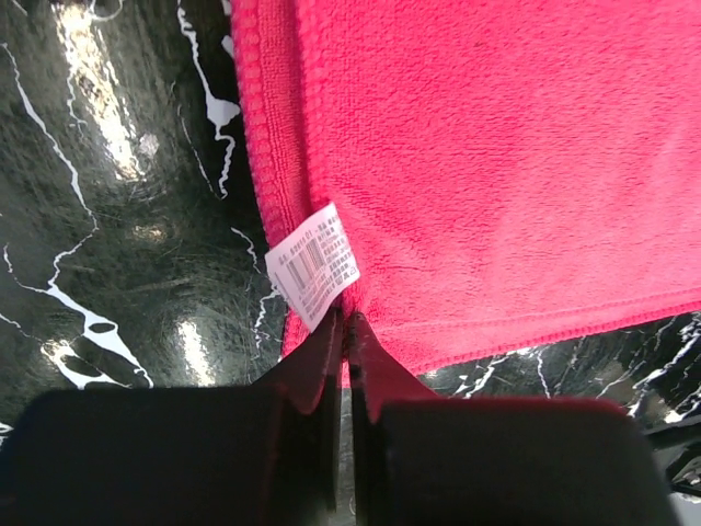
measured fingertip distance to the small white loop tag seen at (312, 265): 3.5 cm
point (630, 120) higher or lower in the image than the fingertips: higher
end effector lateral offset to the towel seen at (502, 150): 4.9 cm right
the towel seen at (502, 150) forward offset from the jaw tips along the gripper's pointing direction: 3.3 cm
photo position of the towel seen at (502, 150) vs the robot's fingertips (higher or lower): higher
